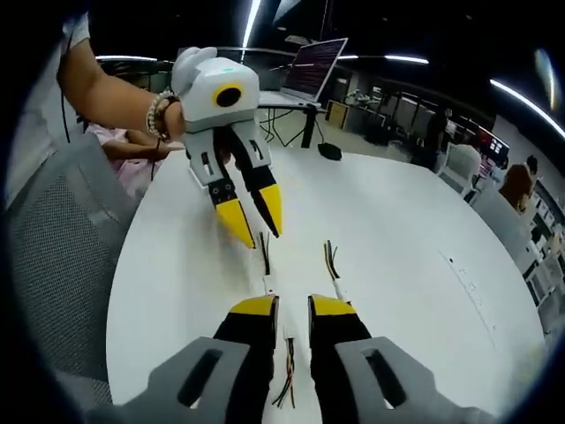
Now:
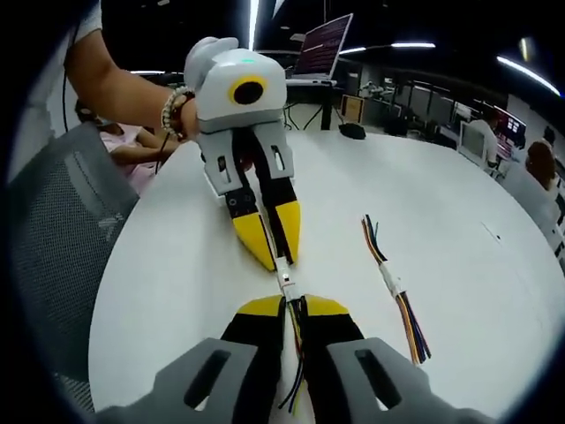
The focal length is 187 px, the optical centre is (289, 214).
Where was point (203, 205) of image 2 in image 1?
[197, 222]
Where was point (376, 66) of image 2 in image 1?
[366, 74]
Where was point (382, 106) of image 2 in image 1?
[367, 114]
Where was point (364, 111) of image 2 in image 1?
[348, 118]
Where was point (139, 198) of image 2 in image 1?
[136, 207]
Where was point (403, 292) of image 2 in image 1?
[349, 302]
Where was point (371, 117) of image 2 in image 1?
[354, 124]
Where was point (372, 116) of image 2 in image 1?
[356, 123]
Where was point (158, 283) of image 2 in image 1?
[167, 289]
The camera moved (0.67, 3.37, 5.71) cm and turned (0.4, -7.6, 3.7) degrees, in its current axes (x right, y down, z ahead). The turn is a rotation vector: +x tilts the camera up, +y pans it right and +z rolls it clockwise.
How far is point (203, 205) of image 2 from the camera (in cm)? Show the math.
Match in image 1: (197, 222)
Lens distortion: too large to triangulate
Estimated depth: about 21.9 cm
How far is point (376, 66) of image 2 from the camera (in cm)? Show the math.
Match in image 1: (366, 74)
Lens distortion: too large to triangulate
Estimated depth: about 339.5 cm
